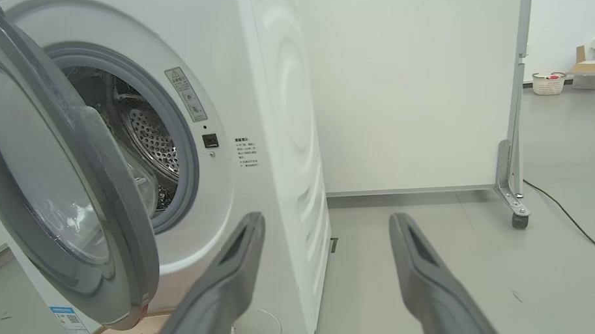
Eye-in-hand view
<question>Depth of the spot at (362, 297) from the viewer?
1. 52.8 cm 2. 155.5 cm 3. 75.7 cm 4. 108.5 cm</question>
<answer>3</answer>
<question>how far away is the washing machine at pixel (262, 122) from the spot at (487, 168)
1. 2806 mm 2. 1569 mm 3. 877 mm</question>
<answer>3</answer>
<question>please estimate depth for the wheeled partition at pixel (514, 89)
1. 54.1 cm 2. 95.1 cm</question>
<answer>2</answer>
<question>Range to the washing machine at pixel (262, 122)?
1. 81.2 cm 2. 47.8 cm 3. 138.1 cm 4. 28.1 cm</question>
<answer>2</answer>
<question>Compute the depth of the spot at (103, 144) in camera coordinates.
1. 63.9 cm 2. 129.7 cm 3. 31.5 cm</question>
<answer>3</answer>
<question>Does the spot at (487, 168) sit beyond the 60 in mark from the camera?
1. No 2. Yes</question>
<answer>1</answer>
